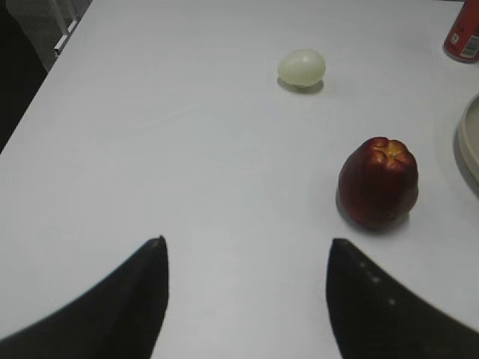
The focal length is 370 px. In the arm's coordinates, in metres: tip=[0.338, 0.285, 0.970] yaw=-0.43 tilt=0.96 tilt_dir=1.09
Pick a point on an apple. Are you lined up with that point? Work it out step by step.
Apple: pixel (378, 182)
Going straight down, the gripper lands: below the picture
Gap right in the picture ~ 0.128 m
Gap up in the picture ~ 0.134 m
Picture right, in the arm's axes = (cos(yaw), sin(yaw)) = (cos(-0.43), sin(-0.43)) = (0.909, -0.417)
Picture up, in the arm's axes = (-sin(yaw), cos(yaw)) = (0.417, 0.909)
Move = gap right * picture right + gap up * picture up = 0.128 * (0.909, -0.417) + 0.134 * (0.417, 0.909) = (0.172, 0.068) m
Target = tip + move = (0.338, 0.285) + (0.172, 0.068) = (0.510, 0.353) m
Distance to move = sqrt(0.172**2 + 0.068**2) = 0.185 m
Lined up (within 0.02 m)? 0.185 >= 0.02, so no
